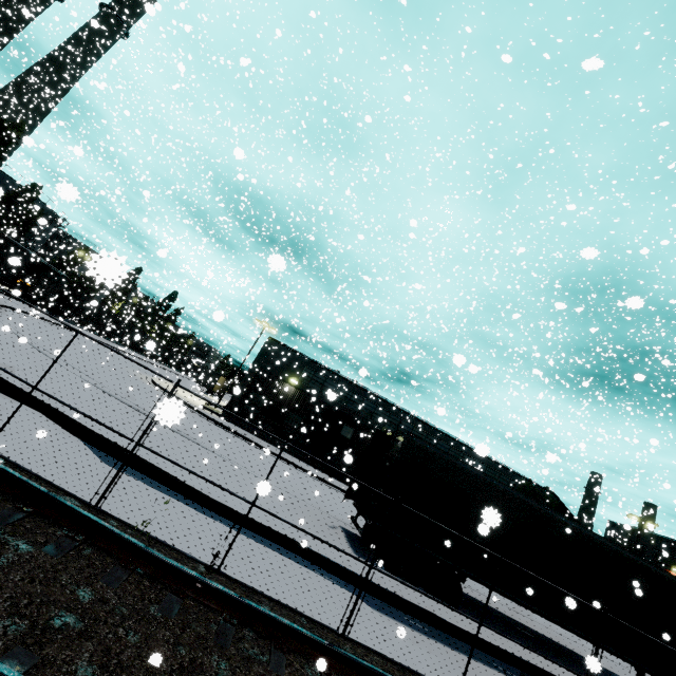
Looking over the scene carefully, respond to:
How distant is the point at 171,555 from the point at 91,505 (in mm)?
1403

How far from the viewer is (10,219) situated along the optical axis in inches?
1754

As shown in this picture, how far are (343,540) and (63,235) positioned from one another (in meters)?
81.6

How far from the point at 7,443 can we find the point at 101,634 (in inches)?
175

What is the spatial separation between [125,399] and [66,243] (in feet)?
234

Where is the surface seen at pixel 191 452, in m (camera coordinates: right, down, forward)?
(-4.71, 3.69, 10.88)

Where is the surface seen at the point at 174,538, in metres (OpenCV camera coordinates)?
(-2.63, 3.22, 5.44)

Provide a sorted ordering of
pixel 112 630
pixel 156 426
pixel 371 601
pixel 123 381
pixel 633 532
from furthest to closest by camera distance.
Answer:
pixel 633 532, pixel 123 381, pixel 156 426, pixel 371 601, pixel 112 630

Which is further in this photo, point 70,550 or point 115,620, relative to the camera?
point 70,550

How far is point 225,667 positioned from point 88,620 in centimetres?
134

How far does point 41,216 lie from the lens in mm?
47500

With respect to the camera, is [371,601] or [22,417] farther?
[371,601]

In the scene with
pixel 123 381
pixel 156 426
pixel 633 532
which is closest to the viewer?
pixel 156 426

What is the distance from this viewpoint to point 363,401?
99.9 ft

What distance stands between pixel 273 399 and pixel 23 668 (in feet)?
88.8

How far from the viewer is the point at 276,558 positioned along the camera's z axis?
265 inches

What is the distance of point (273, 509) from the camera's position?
9.42 metres

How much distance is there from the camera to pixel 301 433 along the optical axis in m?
28.8

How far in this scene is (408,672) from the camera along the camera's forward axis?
5102mm

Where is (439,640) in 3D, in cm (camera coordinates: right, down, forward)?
(241, 717, 801)

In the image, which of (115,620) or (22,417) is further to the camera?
(22,417)

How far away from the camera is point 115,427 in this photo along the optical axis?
910cm

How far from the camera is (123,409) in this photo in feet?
38.5
